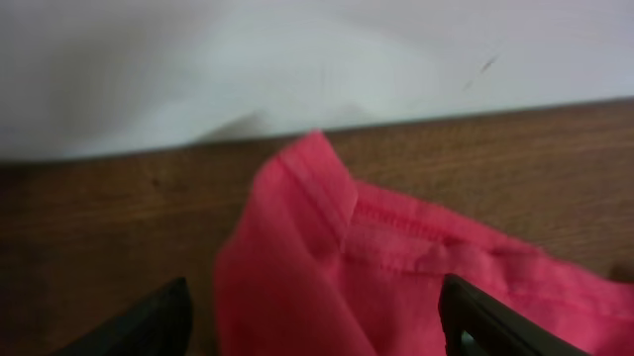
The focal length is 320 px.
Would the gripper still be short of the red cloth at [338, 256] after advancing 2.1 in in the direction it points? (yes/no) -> no
